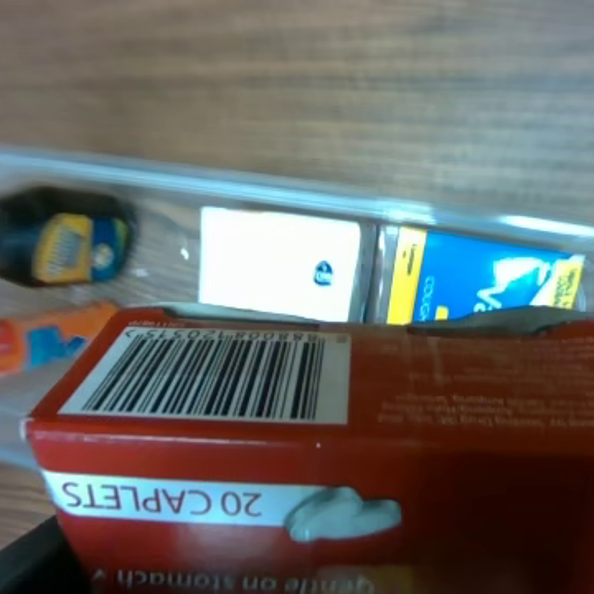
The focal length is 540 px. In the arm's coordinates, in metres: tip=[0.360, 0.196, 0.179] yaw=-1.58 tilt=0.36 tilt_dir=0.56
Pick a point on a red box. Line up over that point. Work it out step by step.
Red box: pixel (279, 456)
Where the gripper would land: (416, 317)
Error right in the picture ≈ 0.001 m
Error up in the picture ≈ 0.023 m, ignoring height (the point only appears below the landing spot because of the viewpoint)
Picture right, in the arm's axes = (cos(yaw), sin(yaw)) = (cos(-1.58), sin(-1.58)) = (-0.009, -1.000)
Picture up, in the arm's axes = (-sin(yaw), cos(yaw)) = (1.000, -0.009)
Move = error right · picture right + error up · picture up = 0.001 · (-0.009, -1.000) + 0.023 · (1.000, -0.009) = (0.023, -0.001) m
Goal = tip + move = (0.360, 0.196) + (0.023, -0.001) = (0.383, 0.195) m
Length of the move = √(0.023² + (-0.001)²) = 0.023 m
Lined up before the move (within 0.02 m)? 0.023 ≥ 0.02, so no
